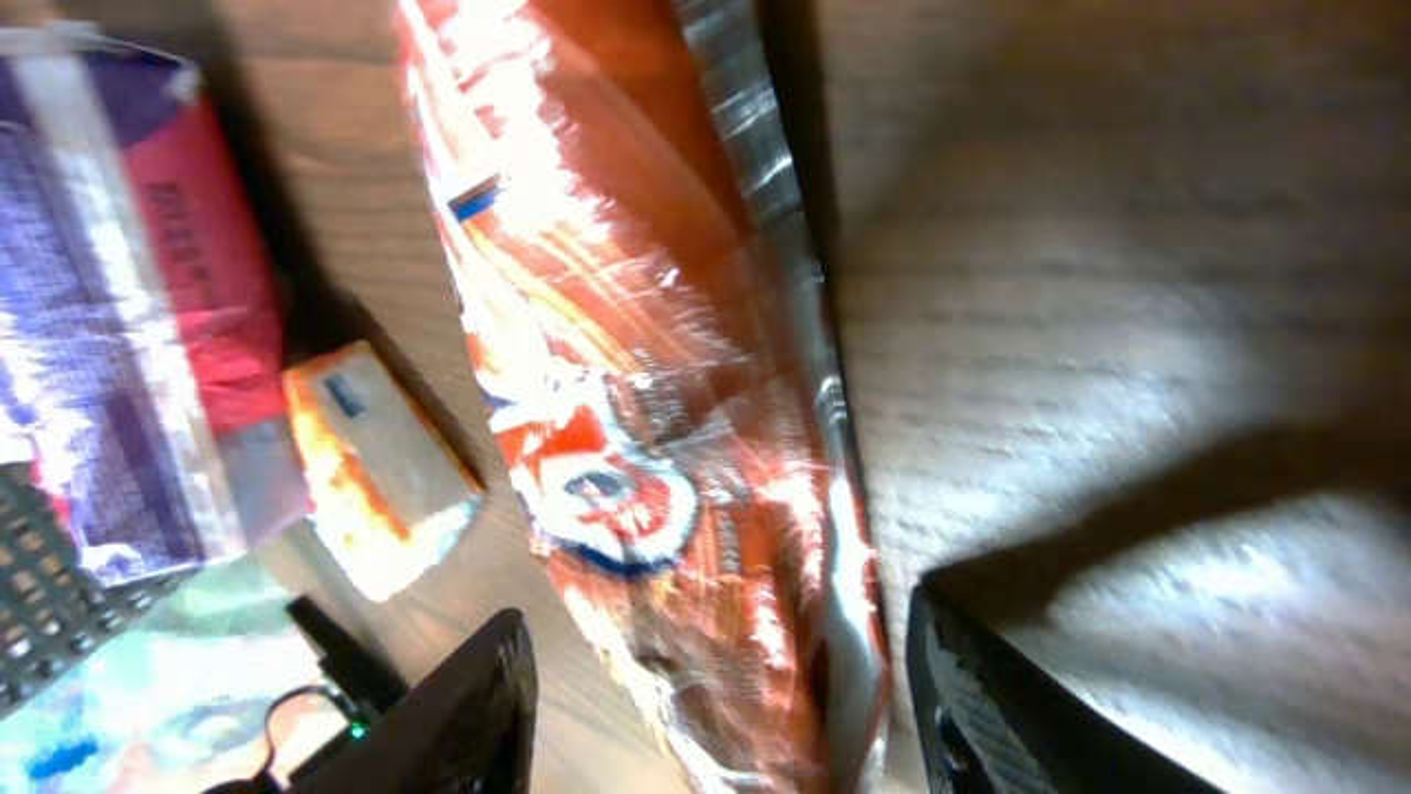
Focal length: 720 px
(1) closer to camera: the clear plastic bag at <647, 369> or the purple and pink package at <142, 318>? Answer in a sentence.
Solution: The clear plastic bag is closer to the camera.
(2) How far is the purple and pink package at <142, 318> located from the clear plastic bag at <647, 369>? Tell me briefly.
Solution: ~5.2 inches
